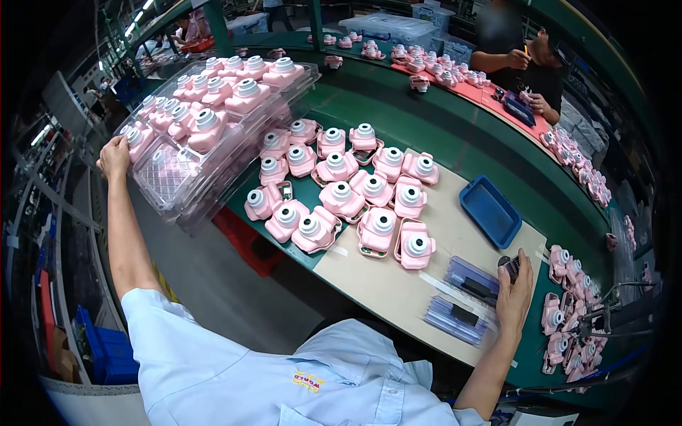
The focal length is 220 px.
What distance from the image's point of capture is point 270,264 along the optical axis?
1052 millimetres

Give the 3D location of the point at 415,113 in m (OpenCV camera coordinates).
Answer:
(0.229, -0.313, 0.544)

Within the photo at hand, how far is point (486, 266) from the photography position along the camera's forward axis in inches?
14.01

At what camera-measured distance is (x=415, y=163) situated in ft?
1.40

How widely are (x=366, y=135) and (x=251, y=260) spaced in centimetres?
79.4

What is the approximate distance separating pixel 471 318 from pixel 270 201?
429mm

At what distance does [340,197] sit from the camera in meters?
0.39

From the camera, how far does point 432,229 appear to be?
0.40 m

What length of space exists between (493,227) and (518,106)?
0.70 m

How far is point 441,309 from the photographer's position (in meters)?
0.32

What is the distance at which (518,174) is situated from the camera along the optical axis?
46.3cm

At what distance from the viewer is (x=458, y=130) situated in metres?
0.52

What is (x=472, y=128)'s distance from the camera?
0.52 metres

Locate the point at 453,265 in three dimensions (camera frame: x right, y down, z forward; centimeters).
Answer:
(21.6, 8.1, 35.6)

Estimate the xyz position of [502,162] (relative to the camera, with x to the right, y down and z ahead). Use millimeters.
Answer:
(473, -168, 475)
